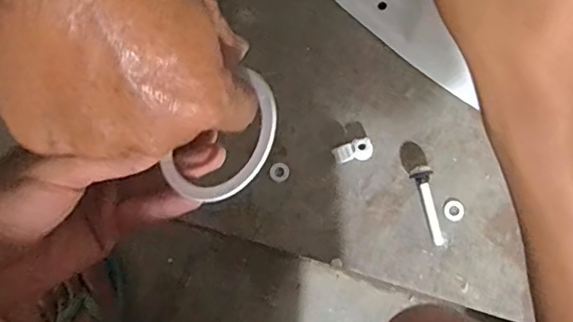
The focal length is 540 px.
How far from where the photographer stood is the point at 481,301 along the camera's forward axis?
1.768 ft

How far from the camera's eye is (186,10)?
0.215 m

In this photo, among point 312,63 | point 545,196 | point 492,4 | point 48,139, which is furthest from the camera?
point 312,63

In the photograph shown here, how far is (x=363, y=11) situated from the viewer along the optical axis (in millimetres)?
601

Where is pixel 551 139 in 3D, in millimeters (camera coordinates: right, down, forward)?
(97, -8, 189)

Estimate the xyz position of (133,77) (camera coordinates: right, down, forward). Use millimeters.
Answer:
(-57, -32, 213)

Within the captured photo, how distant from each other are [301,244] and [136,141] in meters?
0.372

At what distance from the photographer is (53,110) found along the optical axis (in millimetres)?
223

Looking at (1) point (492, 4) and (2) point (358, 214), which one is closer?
(1) point (492, 4)

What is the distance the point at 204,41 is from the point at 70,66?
1.95 inches

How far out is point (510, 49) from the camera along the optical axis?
6.64 inches

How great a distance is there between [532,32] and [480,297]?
1.439ft

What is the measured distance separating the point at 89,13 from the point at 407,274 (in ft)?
1.446

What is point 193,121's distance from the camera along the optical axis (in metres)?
0.230

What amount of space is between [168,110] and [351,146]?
0.374 m

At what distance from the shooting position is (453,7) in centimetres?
17.2

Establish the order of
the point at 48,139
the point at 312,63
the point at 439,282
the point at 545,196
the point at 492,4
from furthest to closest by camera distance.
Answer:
the point at 312,63 → the point at 439,282 → the point at 48,139 → the point at 545,196 → the point at 492,4

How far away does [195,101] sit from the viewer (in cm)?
22.6

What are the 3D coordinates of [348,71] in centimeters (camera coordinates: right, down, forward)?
(7.1, -10.1, 60.5)

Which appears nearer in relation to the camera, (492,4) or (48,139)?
(492,4)

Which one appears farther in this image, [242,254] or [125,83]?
[242,254]

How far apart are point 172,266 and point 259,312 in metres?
0.118

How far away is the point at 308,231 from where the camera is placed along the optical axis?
58.2 cm
